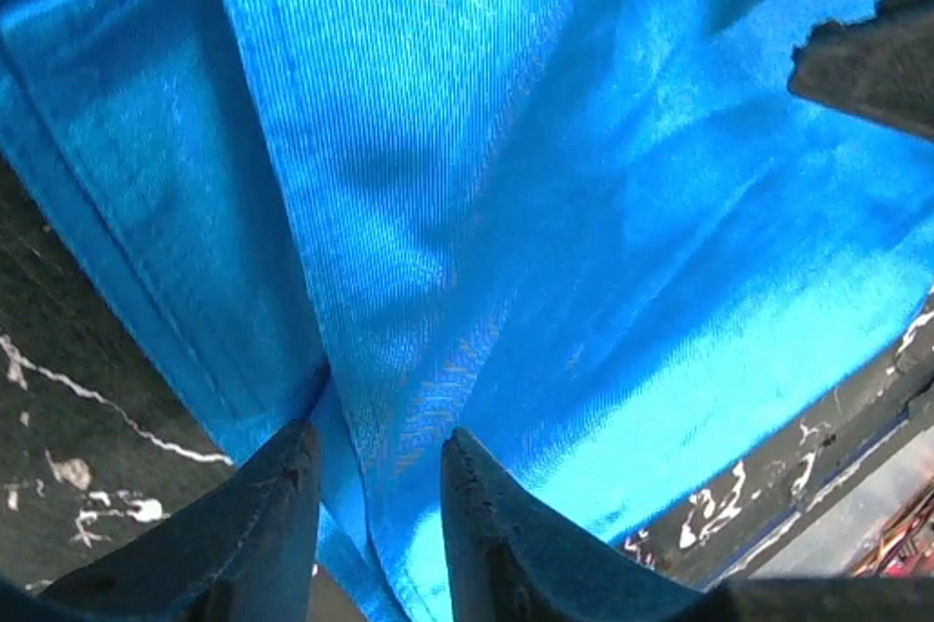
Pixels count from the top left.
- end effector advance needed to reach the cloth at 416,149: 3.0cm
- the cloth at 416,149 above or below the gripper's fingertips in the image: above
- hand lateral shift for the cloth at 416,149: 0.7cm to the right
